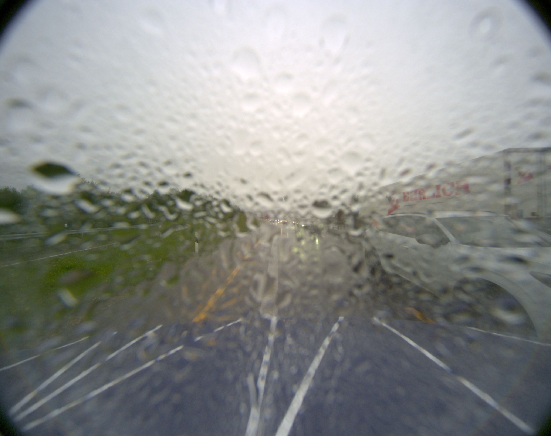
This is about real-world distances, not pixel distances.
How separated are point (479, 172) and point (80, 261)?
17.3 metres

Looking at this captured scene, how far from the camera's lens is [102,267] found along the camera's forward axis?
7.44 metres

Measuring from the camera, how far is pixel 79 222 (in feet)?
70.9

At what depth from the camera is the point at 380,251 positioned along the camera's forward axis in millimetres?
4375

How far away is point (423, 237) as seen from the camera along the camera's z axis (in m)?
4.57

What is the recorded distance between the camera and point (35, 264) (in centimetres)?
689

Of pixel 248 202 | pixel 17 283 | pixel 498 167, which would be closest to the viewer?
pixel 17 283

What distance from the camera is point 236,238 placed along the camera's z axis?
16378 mm

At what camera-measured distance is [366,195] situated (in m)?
19.0

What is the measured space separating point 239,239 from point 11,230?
64.9ft

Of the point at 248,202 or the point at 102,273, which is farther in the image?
the point at 248,202

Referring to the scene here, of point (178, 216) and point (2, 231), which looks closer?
point (2, 231)

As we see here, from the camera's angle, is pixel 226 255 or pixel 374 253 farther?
pixel 226 255

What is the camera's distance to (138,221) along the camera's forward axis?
39084 mm

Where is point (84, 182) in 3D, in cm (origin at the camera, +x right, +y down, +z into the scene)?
(-2532, -493, 2544)

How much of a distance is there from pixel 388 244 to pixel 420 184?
10.6 m

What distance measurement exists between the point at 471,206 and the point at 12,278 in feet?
55.6

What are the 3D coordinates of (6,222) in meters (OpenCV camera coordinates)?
(-21.03, 0.21, 15.04)

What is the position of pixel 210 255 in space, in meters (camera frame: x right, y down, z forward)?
(-3.20, 1.72, 9.46)

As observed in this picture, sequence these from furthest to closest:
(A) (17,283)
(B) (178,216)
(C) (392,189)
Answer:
(B) (178,216), (C) (392,189), (A) (17,283)

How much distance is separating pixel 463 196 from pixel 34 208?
3319 cm

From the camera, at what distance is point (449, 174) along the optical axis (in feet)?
32.3

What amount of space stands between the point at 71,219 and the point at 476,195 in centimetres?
3371
